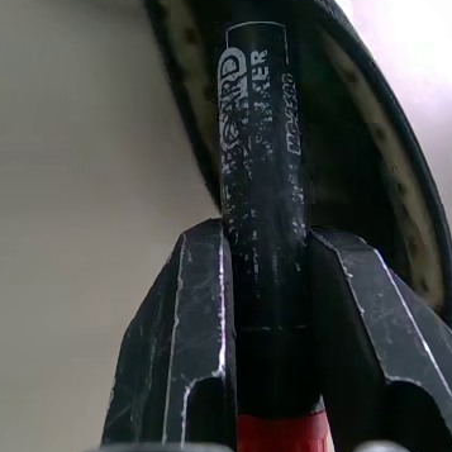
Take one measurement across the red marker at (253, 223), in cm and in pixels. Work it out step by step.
Physical size ≈ 1.5 cm
Edge pixels: (224, 225), (305, 220)
Size in the image = √((305 − 224)² + (225 − 220)²) = 81 px
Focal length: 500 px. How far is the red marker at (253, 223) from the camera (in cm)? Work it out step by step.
Depth = focal length × physical size / size in the image = 500 × 1.5 / 81 = 9.3 cm
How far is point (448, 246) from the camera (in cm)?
12.1
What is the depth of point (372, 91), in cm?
11.8
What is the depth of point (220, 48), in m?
0.11
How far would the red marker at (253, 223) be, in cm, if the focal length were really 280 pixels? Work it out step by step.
Depth = focal length × physical size / size in the image = 280 × 1.5 / 81 = 5.2 cm
